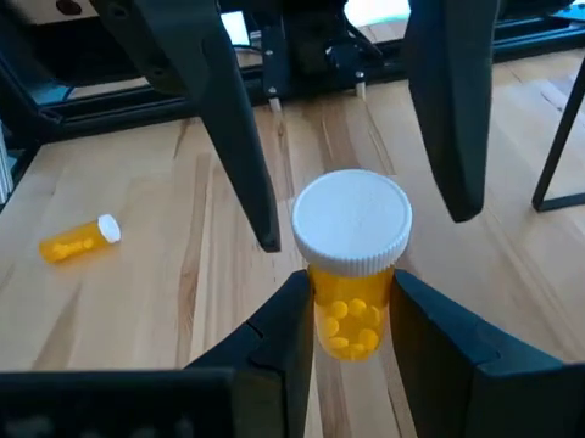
Report the depth value at the point at <177, 161>. In cm, please. Digits only.
=> 44.6
Would the point at <7, 134> be more than 100 cm from the camera in this shot?
=> no
How much distance separates the camera from the point at <273, 236> (cm)? Digits only.
=> 11.3
How far does the point at <223, 247> lie from the point of view of this shot (cm)? Digits only.
=> 34.7
how far between the point at <177, 161> and the point at <67, 377>
In cm, please. Digits only.
=> 43.1
Can you measure the point at <223, 247> to the point at <495, 144> (cm)? Digits only.
=> 28.0
Which would the camera see as farther away: the point at <495, 144> or the point at <67, 377>?
=> point at <495, 144>
